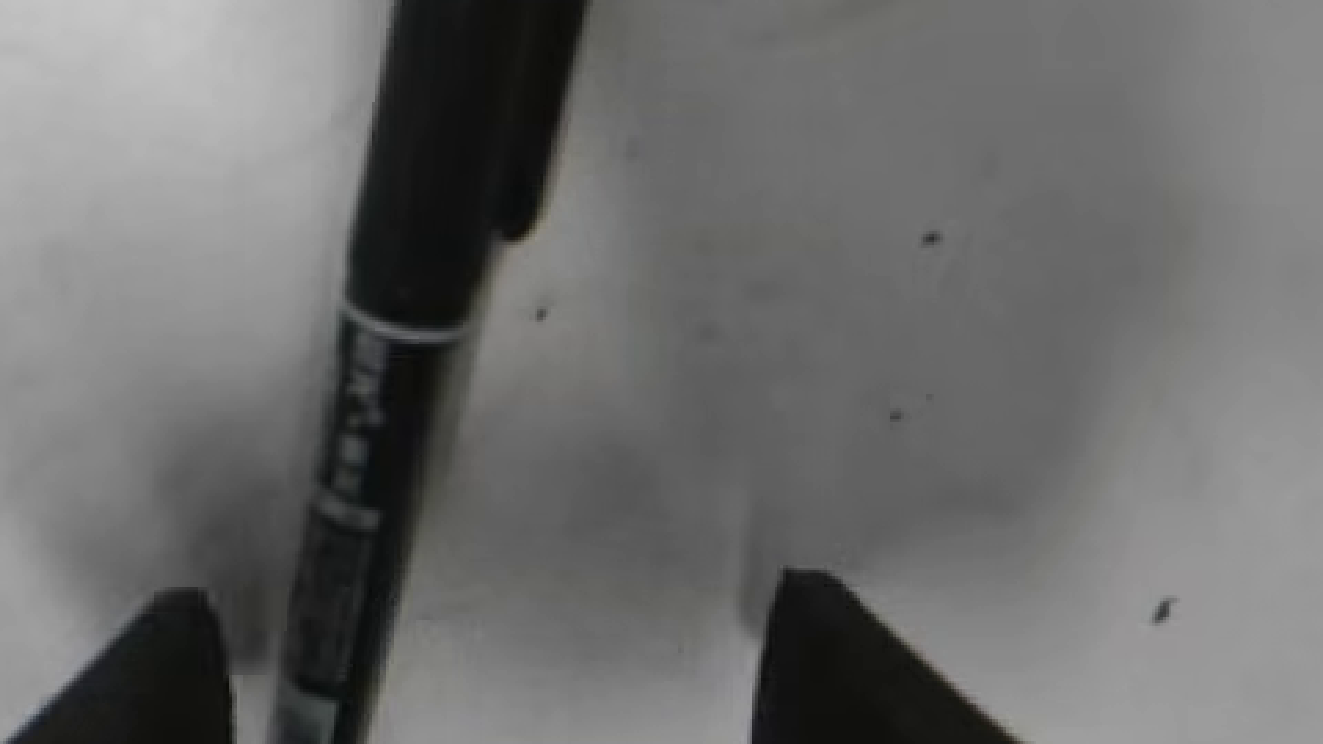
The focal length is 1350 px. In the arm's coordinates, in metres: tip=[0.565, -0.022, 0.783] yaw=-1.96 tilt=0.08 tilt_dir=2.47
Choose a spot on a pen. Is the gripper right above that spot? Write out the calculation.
Pen: at (412, 428)
Spot straight below the gripper: (499, 618)
Error right in the picture ≈ -0.007 m
Error up in the picture ≈ 0.025 m
Picture right, in the arm's axes = (cos(yaw), sin(yaw)) = (cos(-1.96), sin(-1.96)) = (-0.379, -0.925)
Picture up, in the arm's axes = (-sin(yaw), cos(yaw)) = (0.925, -0.379)
Move = error right × picture right + error up × picture up = -0.007 × (-0.379, -0.925) + 0.025 × (0.925, -0.379) = (0.026, -0.003) m
New position = tip + move = (0.565, -0.022) + (0.026, -0.003) = (0.591, -0.025) m
Distance to move = √(0.026² + (-0.003)²) = 0.026 m
Lined up (within 0.02 m)? 0.026 ≥ 0.02, so no
